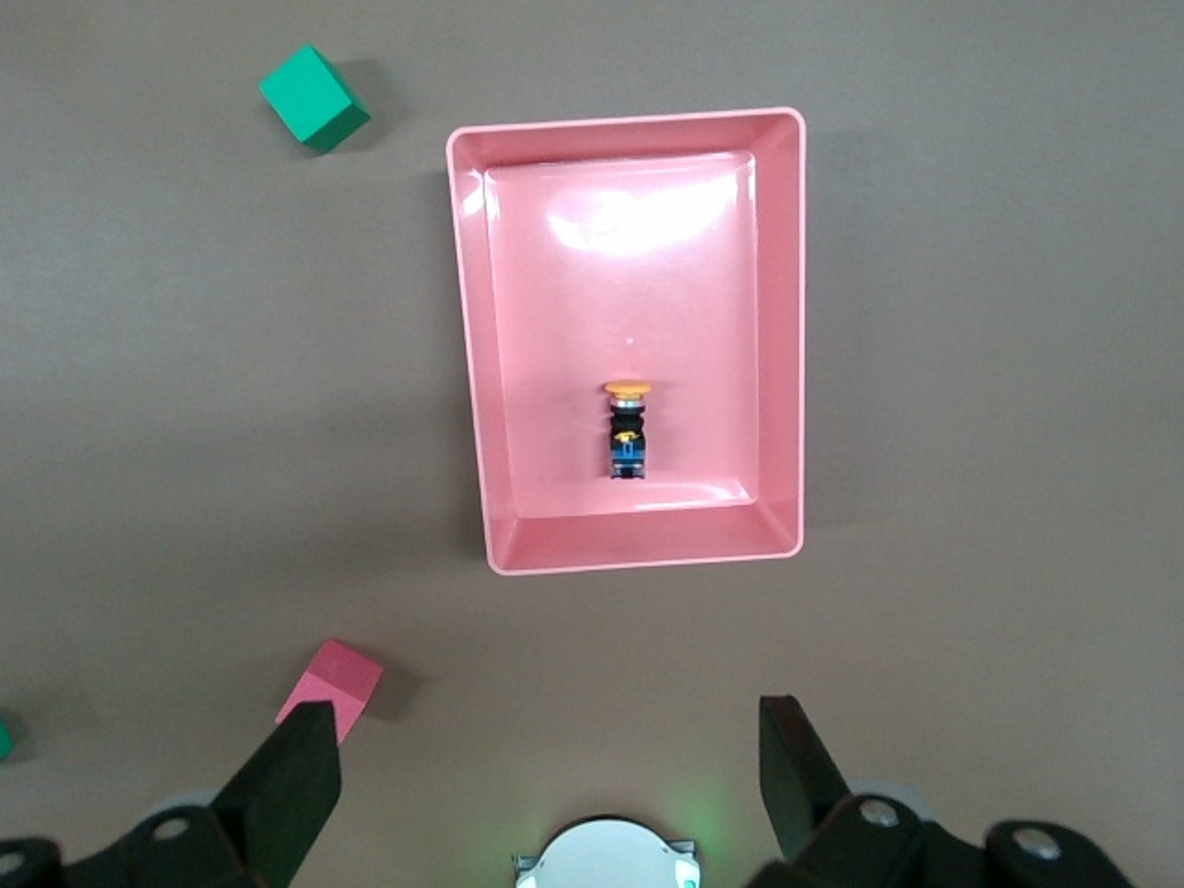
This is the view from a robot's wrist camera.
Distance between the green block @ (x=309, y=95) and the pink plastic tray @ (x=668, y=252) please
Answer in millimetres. 293 millimetres.
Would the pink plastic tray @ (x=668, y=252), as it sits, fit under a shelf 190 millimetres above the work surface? Yes.
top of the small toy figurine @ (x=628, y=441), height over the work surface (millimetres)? 40 millimetres.
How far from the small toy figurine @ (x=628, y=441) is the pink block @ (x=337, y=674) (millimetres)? 336 millimetres.
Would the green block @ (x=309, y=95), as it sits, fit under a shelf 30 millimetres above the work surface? No.
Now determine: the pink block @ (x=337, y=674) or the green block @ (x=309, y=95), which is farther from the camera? The pink block.
